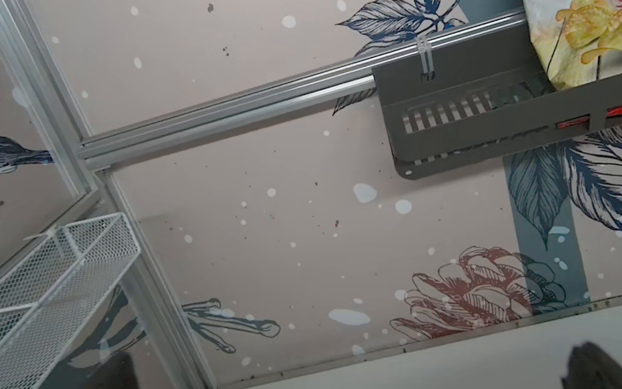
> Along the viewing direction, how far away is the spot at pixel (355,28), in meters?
0.522 m.
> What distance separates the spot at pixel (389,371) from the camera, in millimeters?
666 mm.
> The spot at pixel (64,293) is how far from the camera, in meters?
0.479 m.
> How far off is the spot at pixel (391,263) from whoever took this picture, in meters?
0.670 m.
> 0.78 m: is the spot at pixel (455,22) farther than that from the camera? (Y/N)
N.
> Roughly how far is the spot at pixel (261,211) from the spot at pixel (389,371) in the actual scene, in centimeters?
28.9 cm.
